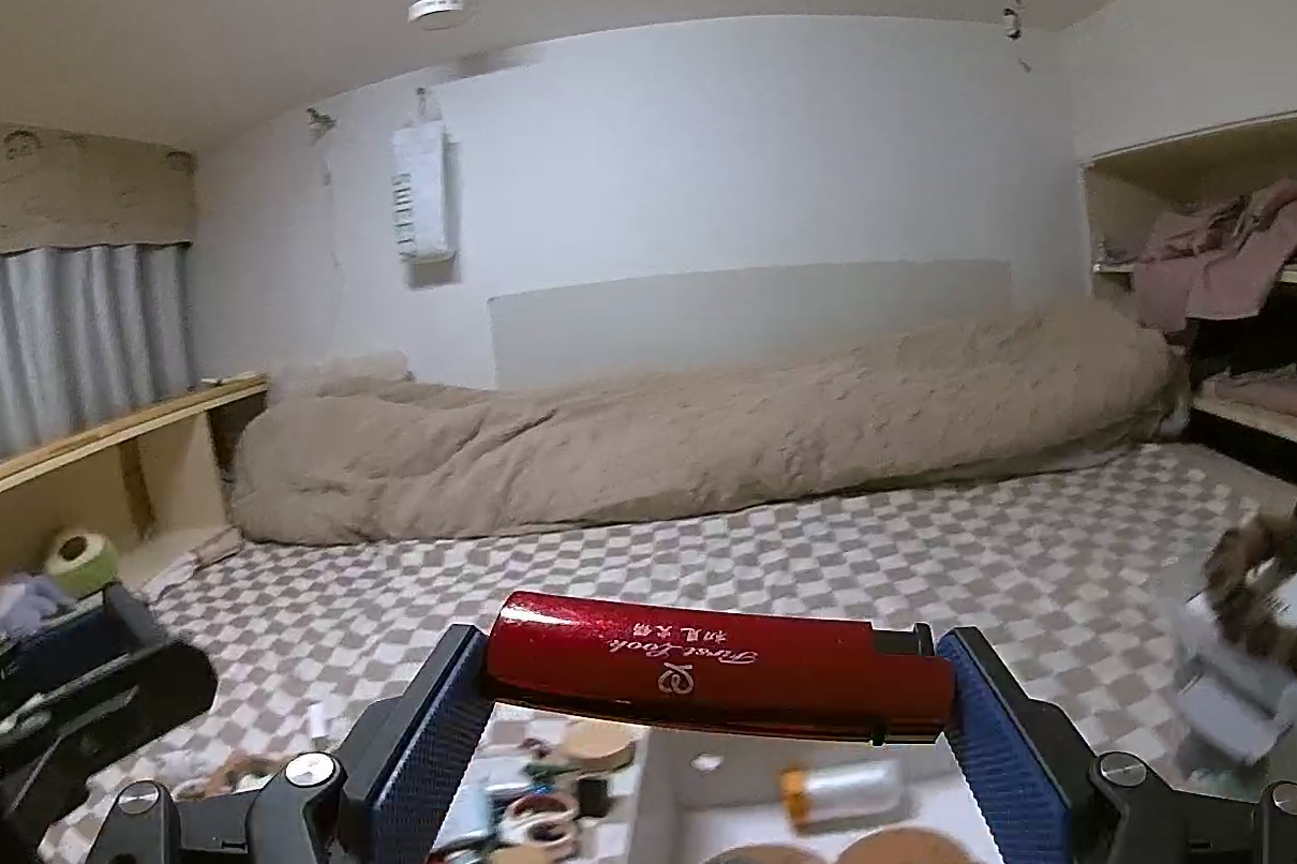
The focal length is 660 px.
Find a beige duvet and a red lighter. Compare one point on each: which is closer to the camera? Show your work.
Beige duvet: at (711, 428), depth ≈ 111.4 cm
Red lighter: at (699, 666), depth ≈ 10.1 cm
Compare the depths: 10.1 < 111.4
Closer: red lighter
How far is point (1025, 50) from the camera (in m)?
1.234
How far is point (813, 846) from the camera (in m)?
0.406
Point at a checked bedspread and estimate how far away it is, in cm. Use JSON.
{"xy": [818, 567], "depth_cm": 85.5}
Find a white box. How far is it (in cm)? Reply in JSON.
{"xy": [641, 805], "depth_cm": 34.6}
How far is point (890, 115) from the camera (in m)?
1.269
